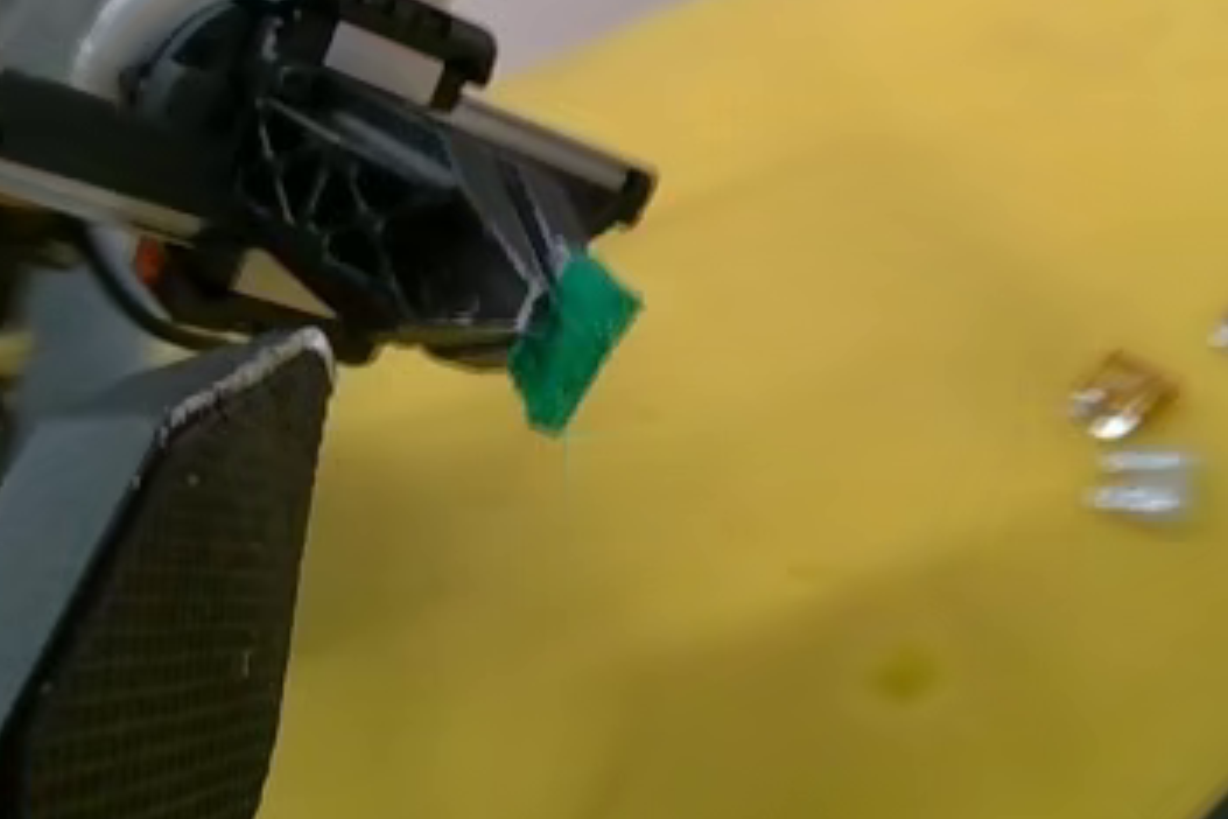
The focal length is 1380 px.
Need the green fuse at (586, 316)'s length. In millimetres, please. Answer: I make the green fuse at (586, 316) about 17 mm.
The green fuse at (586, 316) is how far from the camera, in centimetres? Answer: I'd say 14.3 cm.
